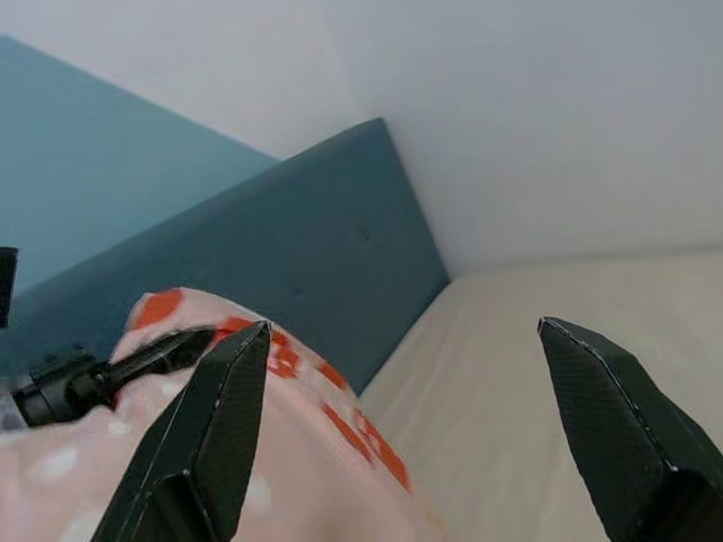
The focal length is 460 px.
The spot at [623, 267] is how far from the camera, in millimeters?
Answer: I'd estimate 863 mm.
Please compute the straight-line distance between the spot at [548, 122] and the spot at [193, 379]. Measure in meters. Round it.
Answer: Best guess: 0.86 m.
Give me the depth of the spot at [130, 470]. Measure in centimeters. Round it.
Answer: 7 cm from the camera.
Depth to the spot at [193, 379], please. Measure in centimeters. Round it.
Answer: I'd say 9 cm.
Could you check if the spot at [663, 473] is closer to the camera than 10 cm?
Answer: Yes
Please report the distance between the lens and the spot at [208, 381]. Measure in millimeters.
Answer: Maybe 85 mm.
